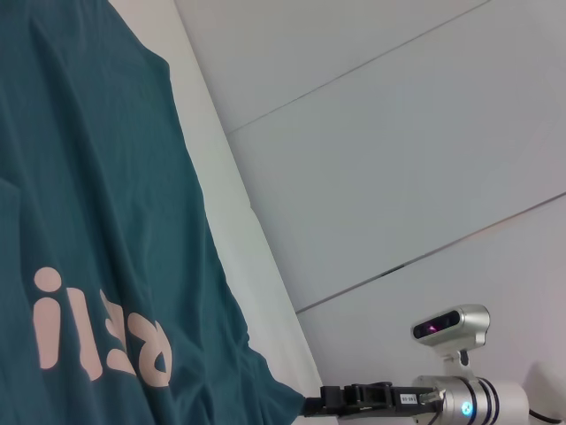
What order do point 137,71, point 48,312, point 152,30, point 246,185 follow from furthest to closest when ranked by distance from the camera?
1. point 246,185
2. point 152,30
3. point 137,71
4. point 48,312

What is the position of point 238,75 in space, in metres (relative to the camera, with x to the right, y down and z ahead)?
(-0.079, -0.287, 1.102)

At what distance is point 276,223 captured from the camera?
999mm

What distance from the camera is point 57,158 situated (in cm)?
35.8

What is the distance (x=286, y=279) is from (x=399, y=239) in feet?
0.686

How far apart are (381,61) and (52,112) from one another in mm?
757

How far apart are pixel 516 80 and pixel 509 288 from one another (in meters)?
0.358

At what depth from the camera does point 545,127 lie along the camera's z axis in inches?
35.40

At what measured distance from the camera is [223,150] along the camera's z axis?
3.203ft

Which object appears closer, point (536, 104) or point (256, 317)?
point (256, 317)

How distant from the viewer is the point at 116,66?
22.50 inches

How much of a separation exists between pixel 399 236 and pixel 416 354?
0.195m

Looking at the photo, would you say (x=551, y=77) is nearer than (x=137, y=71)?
No

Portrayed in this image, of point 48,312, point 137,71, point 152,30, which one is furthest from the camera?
point 152,30

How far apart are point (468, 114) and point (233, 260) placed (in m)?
0.521

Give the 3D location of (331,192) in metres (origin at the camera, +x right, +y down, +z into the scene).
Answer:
(0.099, -0.043, 0.983)

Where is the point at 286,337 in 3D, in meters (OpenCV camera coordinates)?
(0.013, 0.172, 0.764)

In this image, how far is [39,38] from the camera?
1.344 feet

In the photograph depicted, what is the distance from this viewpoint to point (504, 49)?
95.3 cm

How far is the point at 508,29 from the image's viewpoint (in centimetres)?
95.9

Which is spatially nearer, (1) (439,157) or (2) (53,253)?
(2) (53,253)

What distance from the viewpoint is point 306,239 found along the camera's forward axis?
38.41 inches

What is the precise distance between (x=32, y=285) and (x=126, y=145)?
0.248m
